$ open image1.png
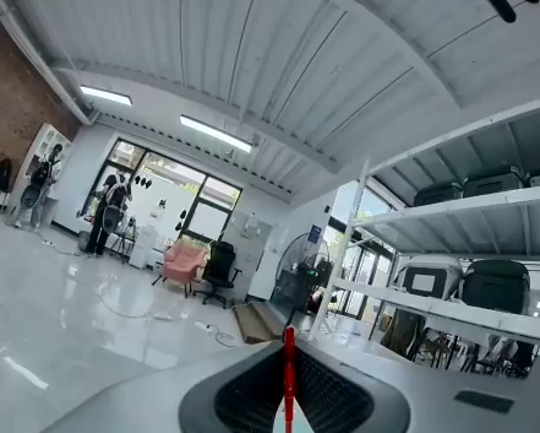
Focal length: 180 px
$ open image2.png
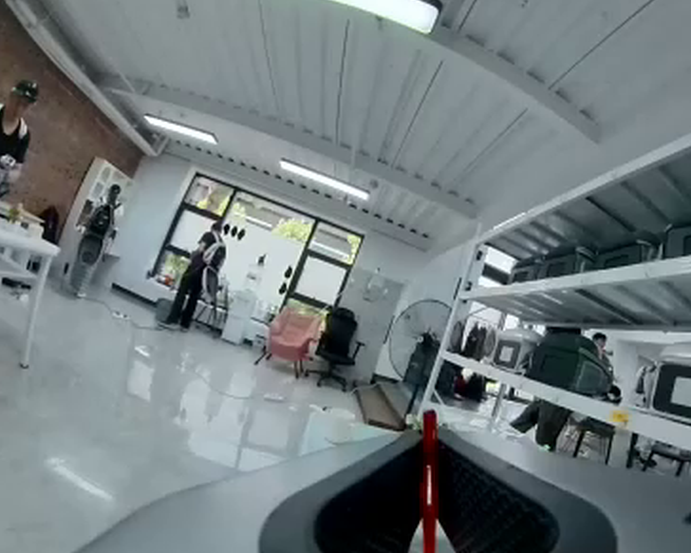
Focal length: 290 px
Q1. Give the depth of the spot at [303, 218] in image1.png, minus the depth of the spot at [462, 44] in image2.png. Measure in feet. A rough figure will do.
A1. 11 ft

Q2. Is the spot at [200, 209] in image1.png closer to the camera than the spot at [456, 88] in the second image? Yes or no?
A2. no

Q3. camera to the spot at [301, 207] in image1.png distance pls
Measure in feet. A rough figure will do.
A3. about 16 ft

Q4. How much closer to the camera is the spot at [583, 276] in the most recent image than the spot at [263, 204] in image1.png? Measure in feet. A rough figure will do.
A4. 12 ft

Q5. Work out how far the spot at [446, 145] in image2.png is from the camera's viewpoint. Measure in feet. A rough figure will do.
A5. about 8 ft

